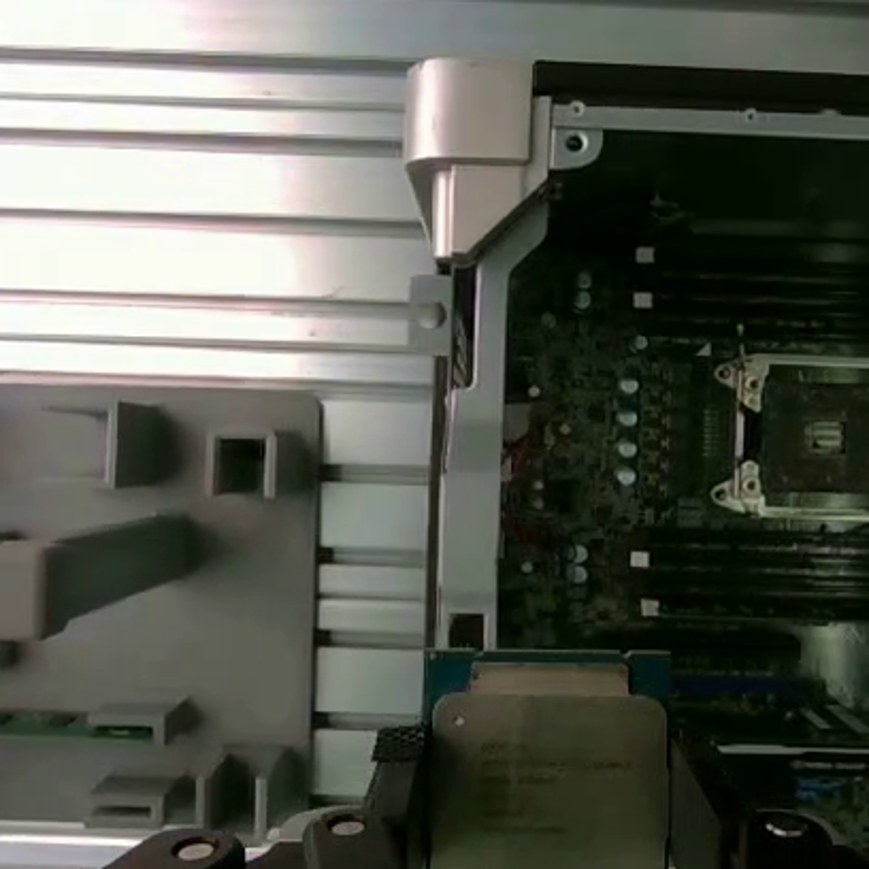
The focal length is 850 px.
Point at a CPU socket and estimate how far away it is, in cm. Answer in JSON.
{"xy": [825, 422], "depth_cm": 38.6}
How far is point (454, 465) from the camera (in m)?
0.24
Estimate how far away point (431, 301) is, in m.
0.26
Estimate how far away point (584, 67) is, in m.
0.24
